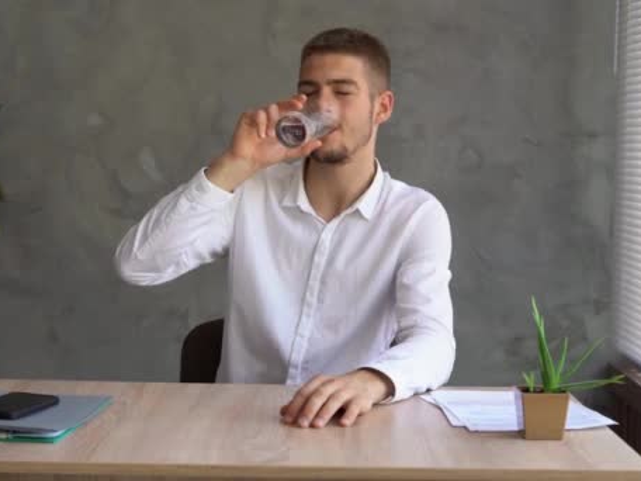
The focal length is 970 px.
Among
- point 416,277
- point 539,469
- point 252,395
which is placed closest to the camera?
point 539,469

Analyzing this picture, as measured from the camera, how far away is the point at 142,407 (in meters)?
1.60

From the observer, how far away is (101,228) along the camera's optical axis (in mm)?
3330

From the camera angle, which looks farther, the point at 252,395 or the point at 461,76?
the point at 461,76

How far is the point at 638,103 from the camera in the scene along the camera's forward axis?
9.89 feet

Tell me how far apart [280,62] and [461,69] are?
610mm

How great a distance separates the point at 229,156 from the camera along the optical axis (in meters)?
2.00

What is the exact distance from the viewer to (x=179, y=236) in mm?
2075

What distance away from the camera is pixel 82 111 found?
332 centimetres

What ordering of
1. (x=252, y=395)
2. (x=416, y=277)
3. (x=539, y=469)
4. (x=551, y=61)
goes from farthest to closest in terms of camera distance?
(x=551, y=61), (x=416, y=277), (x=252, y=395), (x=539, y=469)

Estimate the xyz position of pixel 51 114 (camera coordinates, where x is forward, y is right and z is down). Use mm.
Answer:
(3322, -933, -436)

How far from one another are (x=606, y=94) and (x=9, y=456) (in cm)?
249

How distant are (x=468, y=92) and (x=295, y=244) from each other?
129 centimetres

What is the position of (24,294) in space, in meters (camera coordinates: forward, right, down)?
(3.36, -1.04, 0.19)

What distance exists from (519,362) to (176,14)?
1666mm

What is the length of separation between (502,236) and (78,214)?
1458 mm

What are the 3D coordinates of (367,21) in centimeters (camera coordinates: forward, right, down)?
(327, 16, -73)

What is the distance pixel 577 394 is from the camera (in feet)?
10.6

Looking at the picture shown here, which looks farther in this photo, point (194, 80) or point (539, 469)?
point (194, 80)

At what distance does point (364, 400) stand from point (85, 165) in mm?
2022

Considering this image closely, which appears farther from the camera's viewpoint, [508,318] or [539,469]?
[508,318]

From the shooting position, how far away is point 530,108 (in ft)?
10.7

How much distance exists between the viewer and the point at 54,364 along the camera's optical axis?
11.1 ft
